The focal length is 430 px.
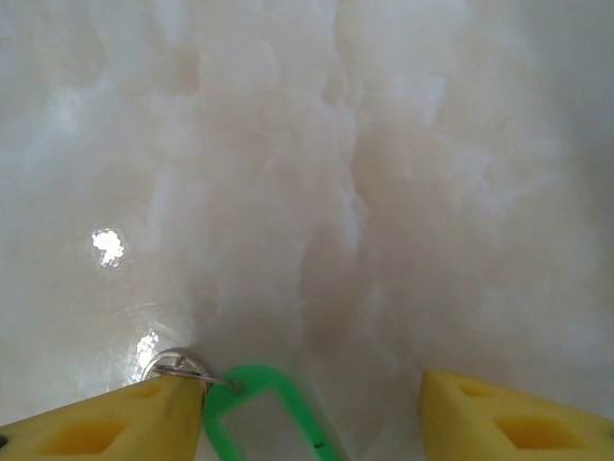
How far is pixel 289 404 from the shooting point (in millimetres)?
97

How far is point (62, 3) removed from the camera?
107 mm

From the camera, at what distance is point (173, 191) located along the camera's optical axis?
0.10 metres

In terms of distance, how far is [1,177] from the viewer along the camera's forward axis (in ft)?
0.35

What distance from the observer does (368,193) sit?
9.7 cm

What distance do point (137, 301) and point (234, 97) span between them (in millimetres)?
54

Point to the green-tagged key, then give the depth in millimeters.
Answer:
(267, 425), 98 millimeters

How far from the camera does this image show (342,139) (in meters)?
0.10

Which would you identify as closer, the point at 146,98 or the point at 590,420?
the point at 590,420

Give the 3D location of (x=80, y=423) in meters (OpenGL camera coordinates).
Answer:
(-0.038, -0.033, -0.071)

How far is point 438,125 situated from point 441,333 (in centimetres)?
4.6

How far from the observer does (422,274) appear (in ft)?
0.31

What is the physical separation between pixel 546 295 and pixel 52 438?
9.8cm

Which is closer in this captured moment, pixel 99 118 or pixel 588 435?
pixel 588 435

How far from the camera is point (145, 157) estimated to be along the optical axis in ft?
0.34

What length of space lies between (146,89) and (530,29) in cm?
9.0

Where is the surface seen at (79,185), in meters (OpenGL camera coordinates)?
(-0.056, 0.011, -0.105)
